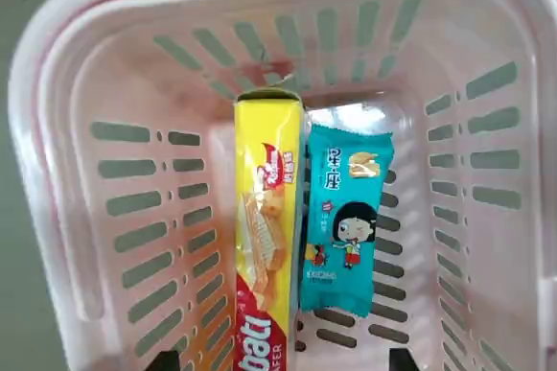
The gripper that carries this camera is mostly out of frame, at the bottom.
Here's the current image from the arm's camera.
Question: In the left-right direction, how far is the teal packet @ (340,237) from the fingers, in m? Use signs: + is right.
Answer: 0.03

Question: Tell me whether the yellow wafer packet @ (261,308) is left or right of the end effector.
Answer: left

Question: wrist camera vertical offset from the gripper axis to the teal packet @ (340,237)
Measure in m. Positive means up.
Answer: 0.03

